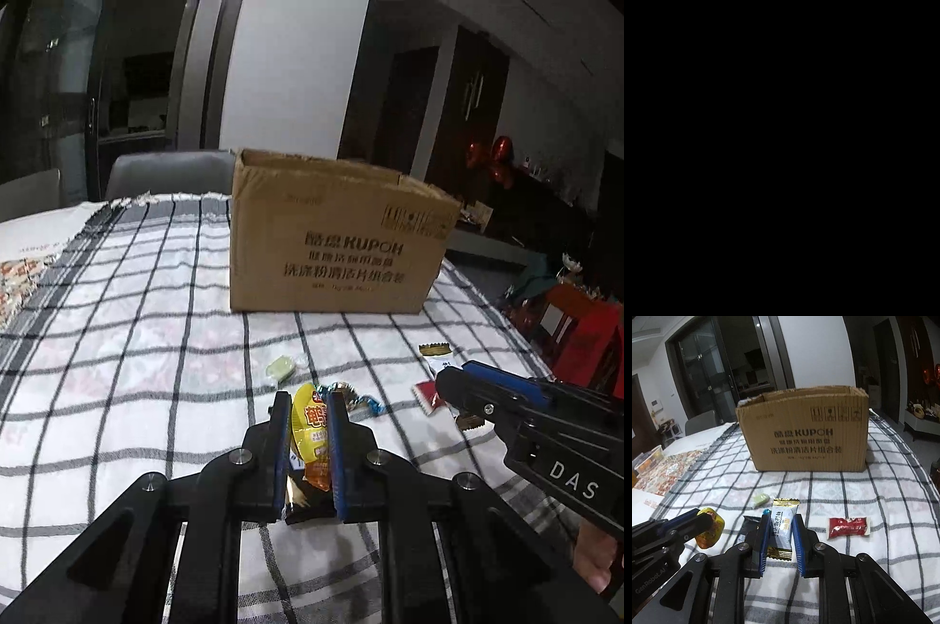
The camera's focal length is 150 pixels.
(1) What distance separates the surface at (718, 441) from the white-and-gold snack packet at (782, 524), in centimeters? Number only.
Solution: 58.3
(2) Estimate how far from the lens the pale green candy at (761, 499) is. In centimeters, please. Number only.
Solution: 25.1
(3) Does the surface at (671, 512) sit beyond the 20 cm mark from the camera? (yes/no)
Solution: Yes.
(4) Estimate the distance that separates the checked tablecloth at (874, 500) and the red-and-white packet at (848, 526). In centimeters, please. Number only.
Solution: 7.9
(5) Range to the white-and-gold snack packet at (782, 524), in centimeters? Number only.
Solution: 11.4
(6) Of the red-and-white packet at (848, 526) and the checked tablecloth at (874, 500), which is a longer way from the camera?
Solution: checked tablecloth
